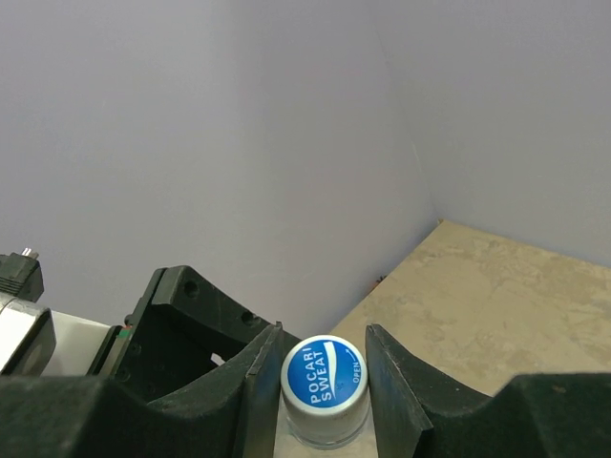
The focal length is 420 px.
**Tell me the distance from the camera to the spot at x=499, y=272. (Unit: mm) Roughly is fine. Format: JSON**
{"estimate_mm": 774}

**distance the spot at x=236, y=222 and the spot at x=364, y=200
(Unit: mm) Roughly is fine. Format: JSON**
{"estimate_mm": 278}

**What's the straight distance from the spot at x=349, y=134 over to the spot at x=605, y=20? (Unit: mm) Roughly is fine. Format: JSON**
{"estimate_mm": 432}

